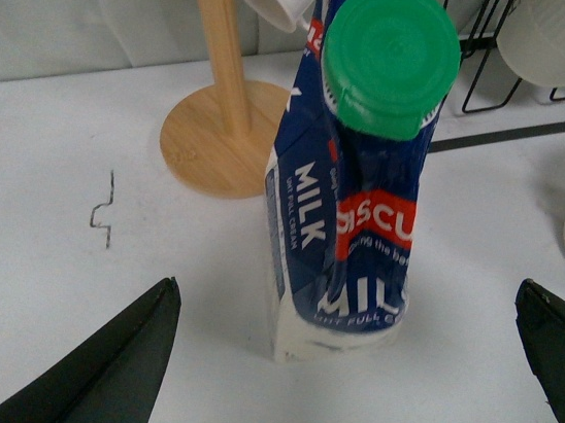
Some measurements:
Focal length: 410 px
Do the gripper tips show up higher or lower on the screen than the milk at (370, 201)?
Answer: lower
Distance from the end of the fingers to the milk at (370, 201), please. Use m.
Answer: 0.023
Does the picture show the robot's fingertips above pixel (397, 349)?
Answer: yes
